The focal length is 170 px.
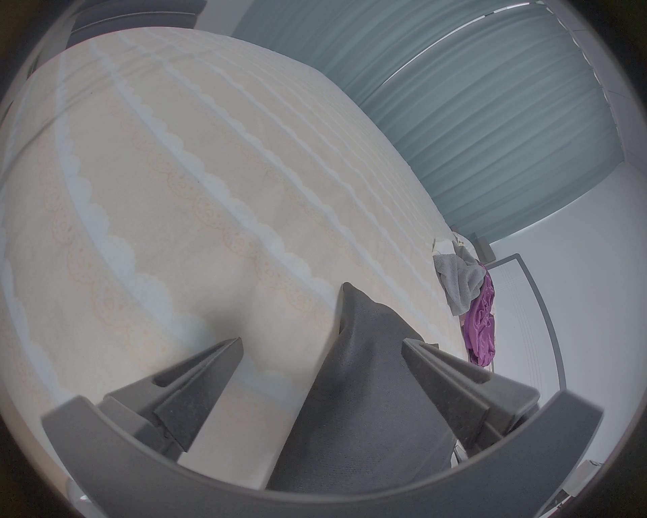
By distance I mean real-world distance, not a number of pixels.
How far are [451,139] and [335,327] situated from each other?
159.9 cm

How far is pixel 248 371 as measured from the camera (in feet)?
0.267

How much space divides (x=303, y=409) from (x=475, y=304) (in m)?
0.494

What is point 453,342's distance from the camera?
0.306 metres

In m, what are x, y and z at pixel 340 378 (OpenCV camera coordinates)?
(0.011, 0.078, 0.102)

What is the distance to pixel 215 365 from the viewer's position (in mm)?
63

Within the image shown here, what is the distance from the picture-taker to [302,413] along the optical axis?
86 mm

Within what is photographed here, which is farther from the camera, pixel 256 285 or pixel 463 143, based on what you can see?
pixel 463 143

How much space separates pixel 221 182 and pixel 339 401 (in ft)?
0.562

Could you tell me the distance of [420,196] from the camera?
0.707 meters

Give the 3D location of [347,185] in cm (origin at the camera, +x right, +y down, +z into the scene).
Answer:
(3.5, -10.5, 23.7)

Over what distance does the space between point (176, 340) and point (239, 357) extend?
0.034 metres

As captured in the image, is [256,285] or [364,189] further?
[364,189]

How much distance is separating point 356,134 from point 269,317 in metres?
0.523

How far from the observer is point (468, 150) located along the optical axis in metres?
0.956

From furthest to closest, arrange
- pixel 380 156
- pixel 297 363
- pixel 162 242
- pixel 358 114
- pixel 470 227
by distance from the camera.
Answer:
pixel 470 227, pixel 358 114, pixel 380 156, pixel 297 363, pixel 162 242

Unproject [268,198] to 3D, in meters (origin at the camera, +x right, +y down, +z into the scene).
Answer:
(-0.045, -0.050, 0.137)

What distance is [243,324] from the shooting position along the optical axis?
9.0 cm

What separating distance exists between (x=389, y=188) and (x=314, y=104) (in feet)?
0.871

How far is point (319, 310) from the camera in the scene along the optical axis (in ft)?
0.421

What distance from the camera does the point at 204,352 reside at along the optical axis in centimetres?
6.5

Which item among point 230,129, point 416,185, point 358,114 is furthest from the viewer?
point 416,185

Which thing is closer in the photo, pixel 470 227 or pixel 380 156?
pixel 380 156
